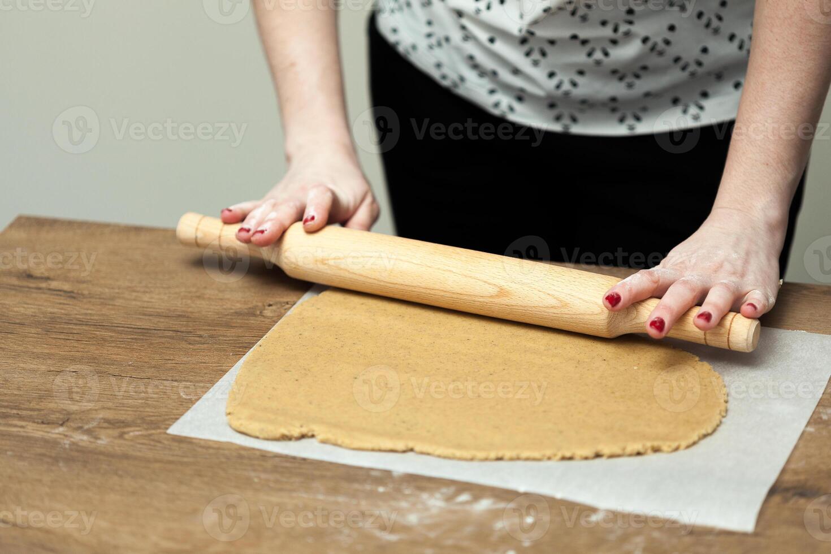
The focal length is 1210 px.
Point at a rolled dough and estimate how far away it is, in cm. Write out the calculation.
Pixel: (468, 385)
Edges: (239, 372), (726, 405)
Apparent size = sqrt((726 - 239)^2 + (405 - 372)^2) = 488 px
Actual size ≈ 32.1 cm
Distance from the camera = focal length * actual size / apparent size = 1210 * 32.1 / 488 = 79.6 cm
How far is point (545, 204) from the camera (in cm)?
109.3
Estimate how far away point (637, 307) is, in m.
0.829
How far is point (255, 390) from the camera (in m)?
0.798
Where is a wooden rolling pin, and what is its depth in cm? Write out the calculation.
Pixel: (459, 279)
Edges: (176, 229), (758, 337)
Apparent size = sqrt((758 - 176)^2 + (337 - 229)^2) = 592 px
Actual size ≈ 42.6 cm
Distance from the camera = focal length * actual size / apparent size = 1210 * 42.6 / 592 = 87.1 cm
